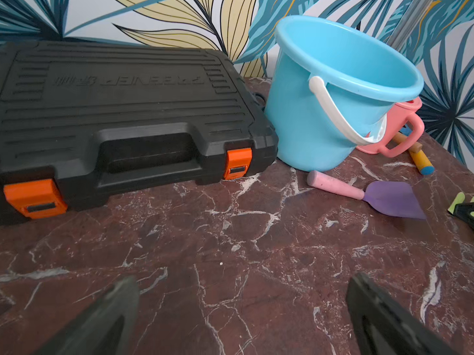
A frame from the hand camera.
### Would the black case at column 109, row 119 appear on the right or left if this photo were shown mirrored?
right

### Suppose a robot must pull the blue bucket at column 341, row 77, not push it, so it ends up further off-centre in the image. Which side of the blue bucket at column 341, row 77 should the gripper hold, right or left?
right

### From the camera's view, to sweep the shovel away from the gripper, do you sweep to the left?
no

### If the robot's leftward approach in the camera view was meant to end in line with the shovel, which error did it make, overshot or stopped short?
overshot

